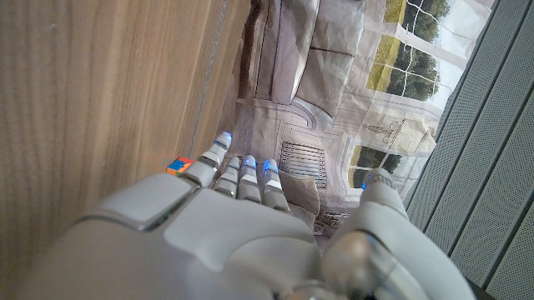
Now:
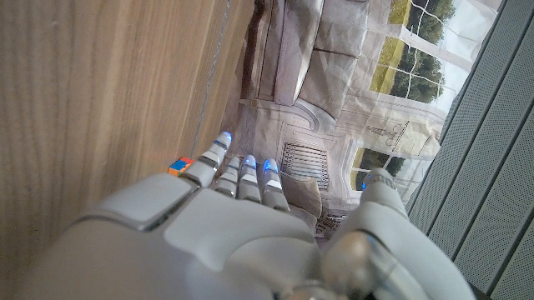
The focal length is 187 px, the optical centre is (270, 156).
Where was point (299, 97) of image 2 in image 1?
[297, 96]
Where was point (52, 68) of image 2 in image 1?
[50, 70]
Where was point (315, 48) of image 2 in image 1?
[312, 47]
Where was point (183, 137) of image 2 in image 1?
[181, 136]
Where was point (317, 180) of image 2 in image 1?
[315, 178]
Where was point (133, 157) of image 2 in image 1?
[132, 158]
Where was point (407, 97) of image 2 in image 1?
[403, 94]
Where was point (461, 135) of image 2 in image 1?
[457, 132]
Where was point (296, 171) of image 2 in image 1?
[294, 169]
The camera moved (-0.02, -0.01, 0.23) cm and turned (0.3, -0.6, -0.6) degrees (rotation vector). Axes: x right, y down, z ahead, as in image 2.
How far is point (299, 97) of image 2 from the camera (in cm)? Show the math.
Match in image 1: (297, 96)
Lens distortion: small
With the camera's turn undone = (297, 96) rotated by (-0.3, 0.6, 0.6) degrees = (300, 97)
Parallax in x = 300 − 299 = 1 px, too small to triangulate
Estimated depth ≈ 65.4 cm
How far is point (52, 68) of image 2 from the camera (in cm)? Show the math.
Match in image 1: (50, 70)
Lens distortion: small, but non-square pixels can throw off triangulation
Estimated depth ≈ 10.7 cm
